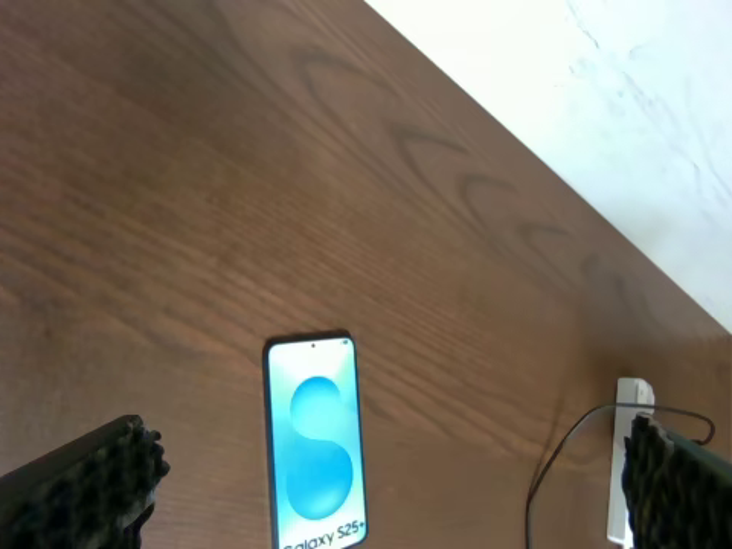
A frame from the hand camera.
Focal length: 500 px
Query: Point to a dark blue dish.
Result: I don't see any dark blue dish in this image.
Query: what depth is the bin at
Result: I don't see any bin in this image.
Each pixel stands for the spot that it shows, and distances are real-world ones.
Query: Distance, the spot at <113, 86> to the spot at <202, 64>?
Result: ~2.5 inches
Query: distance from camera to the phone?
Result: The camera is 14.2 inches from the phone.
